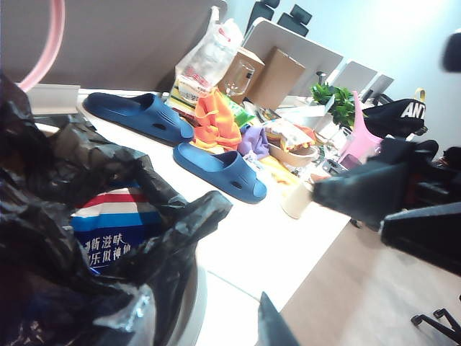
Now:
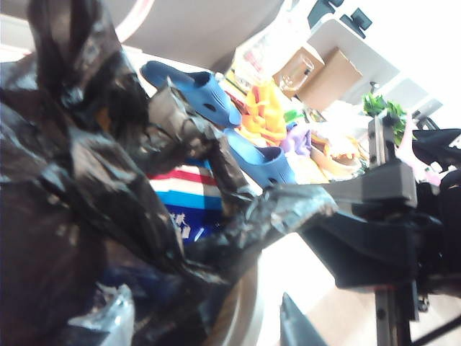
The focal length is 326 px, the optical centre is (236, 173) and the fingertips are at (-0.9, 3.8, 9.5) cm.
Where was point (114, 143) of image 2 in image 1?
[3, 183]
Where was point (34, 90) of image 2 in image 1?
out of view
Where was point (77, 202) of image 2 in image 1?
out of view
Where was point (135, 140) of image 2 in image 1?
[44, 176]
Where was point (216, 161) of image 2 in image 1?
[142, 179]
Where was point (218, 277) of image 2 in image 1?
[130, 284]
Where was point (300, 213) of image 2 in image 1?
[202, 214]
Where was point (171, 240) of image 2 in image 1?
[77, 259]
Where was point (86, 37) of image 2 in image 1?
out of view
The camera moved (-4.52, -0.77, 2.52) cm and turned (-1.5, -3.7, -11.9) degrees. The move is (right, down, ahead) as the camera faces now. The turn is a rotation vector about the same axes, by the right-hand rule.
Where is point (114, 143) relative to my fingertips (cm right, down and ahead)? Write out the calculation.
Same point in image 1: (3, 183)
Lens distortion: small
Without the rotation = (3, 183) rotated by (1.5, 3.7, 11.9) degrees = (37, 130)
Shift in x = 37 - 114 = -77 px
Pixels from centre = 37 - 236 = -199 px
Depth = (focal length * move right - pixels from centre * move ahead) / shift = (326 * (-4.52) - (-199) * 2.52) / (-77) = (-1473.52 - (-501.48)) / (-77) = -972.04 / (-77) = 12.6 cm
Right of the camera = (x - centre x) * depth / focal length = (114 - 236) * 12.6 / 326 = -4.7 cm
Down from the camera = (y - centre y) * depth / focal length = (143 - 173) * 12.6 / 326 = -1.2 cm
From the fingertips = (right, down, depth) - fingertips = (-4.7, -1.2, 12.6) - (-0.9, 3.8, 9.5) = (-3.8, -5.0, 3.1) cm
Is that point where the fingertips would close? no
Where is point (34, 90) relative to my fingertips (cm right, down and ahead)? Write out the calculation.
Same point in image 1: out of view, so can't triangulate
Estimated depth ~ 18.0 cm
Right of the camera ~ -11.0 cm
Down from the camera ~ -4.6 cm
From the fingertips = (right, down, depth) - fingertips = (-11.0, -4.6, 18.0) - (-0.9, 3.8, 9.5) = (-10.1, -8.4, 8.5) cm
Is that point where the fingertips would close? no
